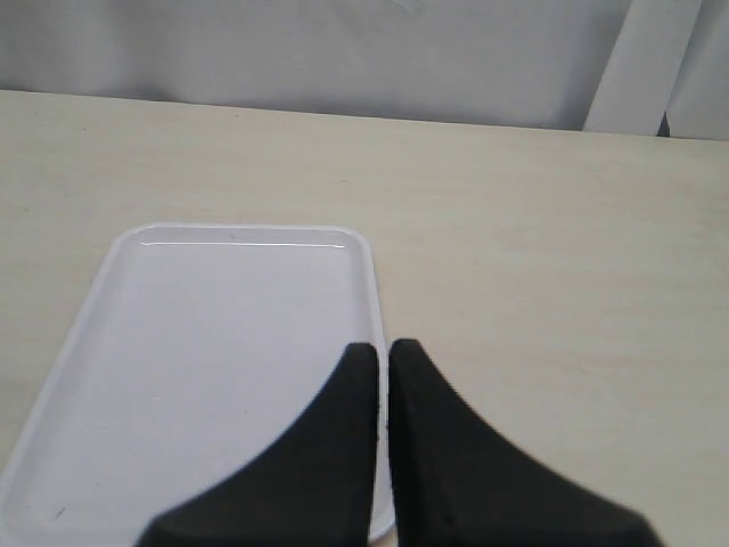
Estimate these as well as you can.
At what distance from the camera does the point at (43, 383) appear?
I'd say 34.3 centimeters.

At what distance from the camera does the point at (656, 188) appear?
I'd say 60.3 centimeters.

At what distance from the camera does the point at (299, 293) appear?
I'd say 42.6 centimeters.

At what distance from the camera does the point at (76, 320) appear?
I'd say 37.0 centimeters.

At what distance from the camera does the point at (75, 109) appear?
I'd say 64.8 centimeters.

At what distance from the camera does the point at (572, 264) appear?
I'd say 48.1 centimeters.

Checking: how far is the point at (75, 109) from the point at (299, 293)?
Just about 40.6 centimeters.

If I drew a straight line from the point at (43, 383) to the point at (656, 188), how long would it be?
Roughly 58.7 centimeters in a straight line.

